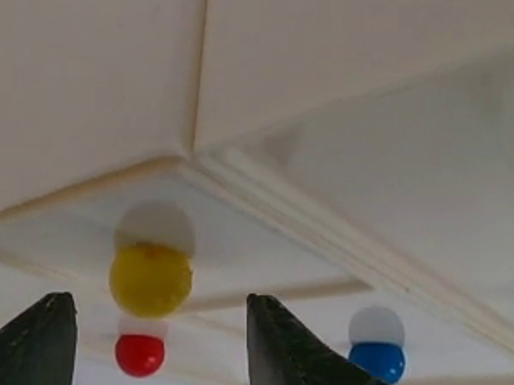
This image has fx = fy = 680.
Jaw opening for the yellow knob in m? 0.018
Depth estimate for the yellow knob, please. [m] 0.149
